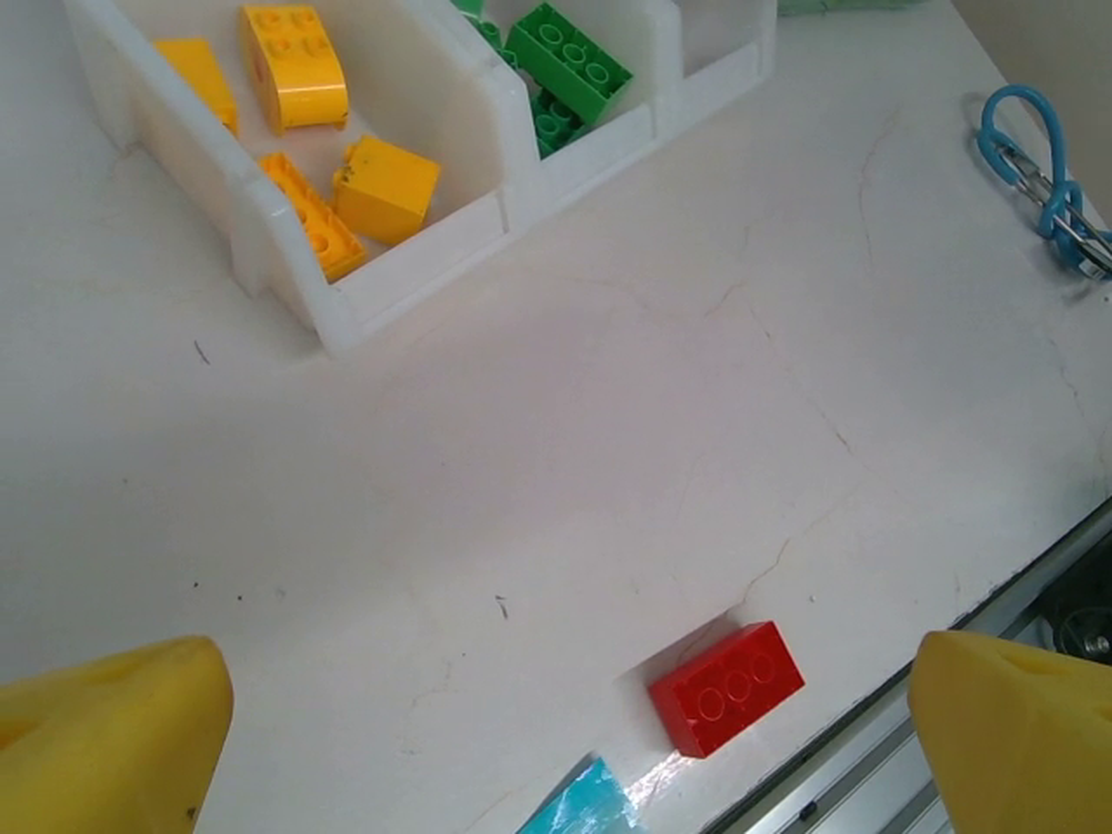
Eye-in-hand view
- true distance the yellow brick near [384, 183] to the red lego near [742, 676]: 26.8 centimeters
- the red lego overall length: 6.4 centimeters
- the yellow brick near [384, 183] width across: 4.2 centimeters
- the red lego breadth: 3.5 centimeters
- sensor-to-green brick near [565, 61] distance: 35.5 centimeters
